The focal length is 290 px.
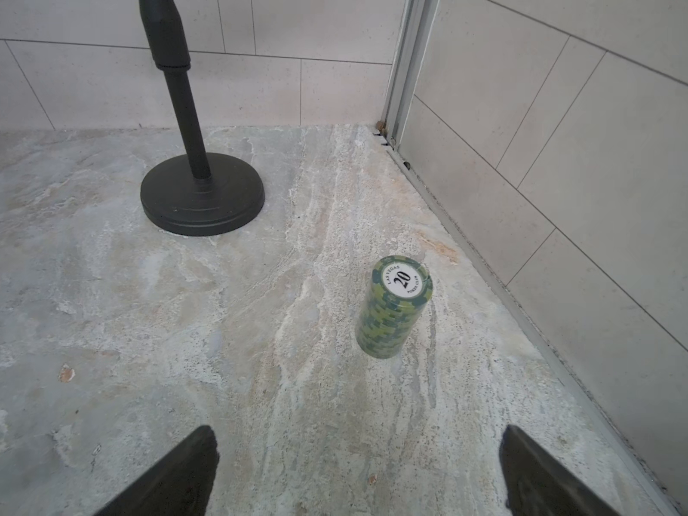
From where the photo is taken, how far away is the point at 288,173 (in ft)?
1.17

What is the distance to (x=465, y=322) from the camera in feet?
0.81

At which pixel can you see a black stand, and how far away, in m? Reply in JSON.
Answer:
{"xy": [201, 191], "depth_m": 0.285}

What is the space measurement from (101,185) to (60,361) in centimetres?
18.1

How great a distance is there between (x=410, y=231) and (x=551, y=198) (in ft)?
0.45

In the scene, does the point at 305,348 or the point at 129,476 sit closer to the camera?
the point at 129,476

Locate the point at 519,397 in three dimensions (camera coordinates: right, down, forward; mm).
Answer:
(134, 99, 211)

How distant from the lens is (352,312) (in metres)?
0.24

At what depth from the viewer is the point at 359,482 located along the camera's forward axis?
0.544 ft

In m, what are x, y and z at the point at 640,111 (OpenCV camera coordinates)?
(0.214, -0.098, 0.207)

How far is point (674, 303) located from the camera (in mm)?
202

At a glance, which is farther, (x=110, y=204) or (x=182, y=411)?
(x=110, y=204)

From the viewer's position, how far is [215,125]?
1.380 ft

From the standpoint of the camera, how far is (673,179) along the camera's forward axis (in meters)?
0.20

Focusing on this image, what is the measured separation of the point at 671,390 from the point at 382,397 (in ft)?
0.73

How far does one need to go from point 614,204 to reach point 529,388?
15.4cm

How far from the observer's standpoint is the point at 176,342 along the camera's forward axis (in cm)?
20.8

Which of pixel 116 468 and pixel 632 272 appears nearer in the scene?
pixel 116 468
